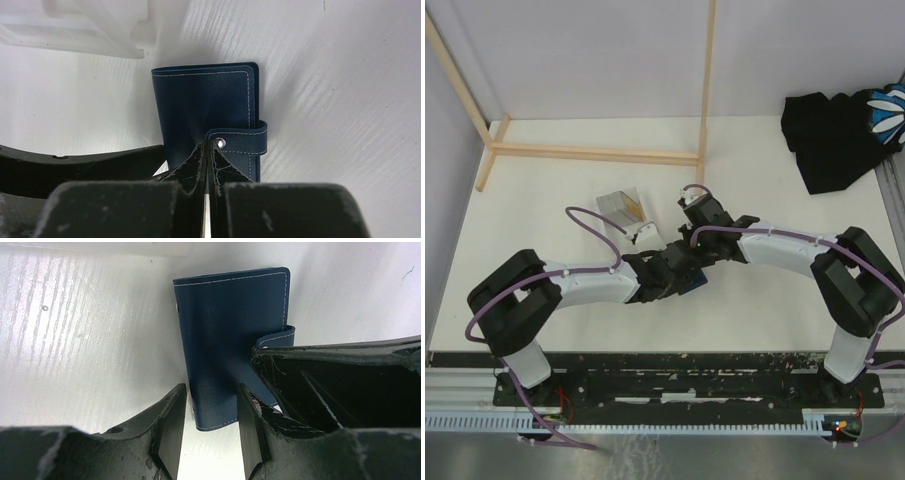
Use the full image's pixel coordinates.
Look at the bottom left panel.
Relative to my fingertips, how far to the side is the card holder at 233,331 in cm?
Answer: 1.5 cm to the right
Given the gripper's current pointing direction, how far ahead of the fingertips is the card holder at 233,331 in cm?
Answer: 2.1 cm
